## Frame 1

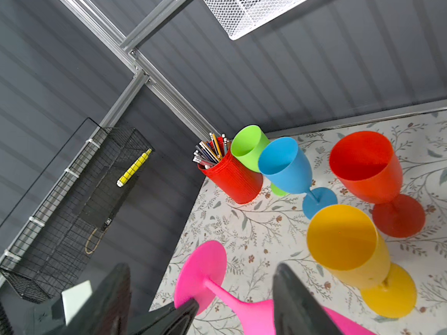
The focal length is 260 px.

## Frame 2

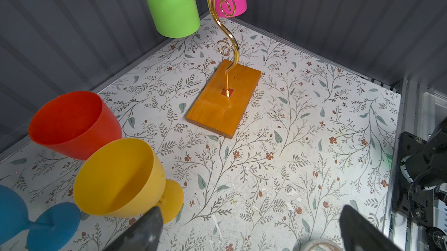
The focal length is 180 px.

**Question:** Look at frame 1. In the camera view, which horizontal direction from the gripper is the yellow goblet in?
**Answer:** right

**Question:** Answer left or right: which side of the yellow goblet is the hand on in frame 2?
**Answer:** right

